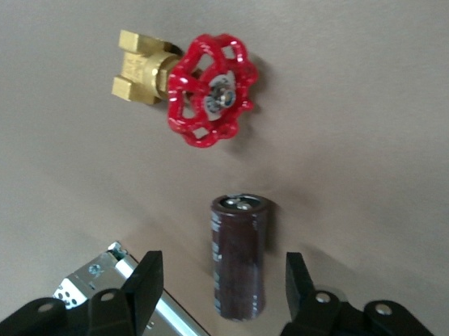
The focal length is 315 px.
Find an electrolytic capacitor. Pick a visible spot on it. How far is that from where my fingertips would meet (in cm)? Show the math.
Where the fingertips would meet: at (223, 276), depth ≈ 16.4 cm
Electrolytic capacitor: at (239, 253), depth ≈ 15.4 cm
Forward = object depth - fingertip depth = 15.4 - 16.4 = -1.0 cm
Right of the fingertips ≈ 0.8 cm
Down from the fingertips ≈ -1.5 cm
Total distance = √(forward² + right² + down²) = √((-1.0)² + 0.8² + (-1.5)²) = 2.0 cm
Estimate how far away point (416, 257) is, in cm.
15.5
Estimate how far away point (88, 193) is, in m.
0.216
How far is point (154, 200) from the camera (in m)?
0.199
